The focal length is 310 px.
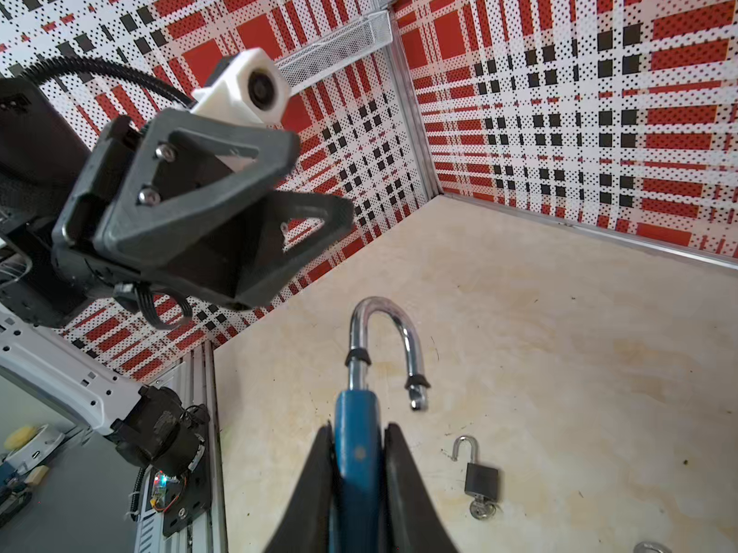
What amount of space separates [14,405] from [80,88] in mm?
630

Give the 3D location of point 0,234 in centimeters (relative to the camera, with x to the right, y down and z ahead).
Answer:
(-22.7, -2.4, 17.9)

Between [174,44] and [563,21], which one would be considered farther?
[174,44]

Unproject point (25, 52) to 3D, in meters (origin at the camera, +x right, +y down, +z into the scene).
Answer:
(-0.562, -0.343, 0.472)

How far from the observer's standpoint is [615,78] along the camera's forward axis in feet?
1.48

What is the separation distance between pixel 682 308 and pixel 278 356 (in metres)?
0.63

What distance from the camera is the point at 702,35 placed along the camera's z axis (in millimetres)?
365

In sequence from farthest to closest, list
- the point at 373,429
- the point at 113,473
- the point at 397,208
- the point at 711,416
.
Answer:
1. the point at 397,208
2. the point at 113,473
3. the point at 711,416
4. the point at 373,429

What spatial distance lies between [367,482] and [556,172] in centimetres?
68.7

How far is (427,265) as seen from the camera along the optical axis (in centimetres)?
66.7

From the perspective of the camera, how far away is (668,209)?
49.8 cm

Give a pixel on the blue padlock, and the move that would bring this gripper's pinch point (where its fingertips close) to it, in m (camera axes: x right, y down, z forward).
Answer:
[357, 411], offset (0.003, -0.015, -0.012)

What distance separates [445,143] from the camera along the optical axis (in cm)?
80.4

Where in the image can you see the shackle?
[376,302]

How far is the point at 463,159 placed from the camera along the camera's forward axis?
78.8cm

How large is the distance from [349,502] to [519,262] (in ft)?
1.89

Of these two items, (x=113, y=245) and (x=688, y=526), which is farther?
(x=688, y=526)

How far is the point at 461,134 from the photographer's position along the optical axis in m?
0.74

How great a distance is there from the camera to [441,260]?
66.1cm
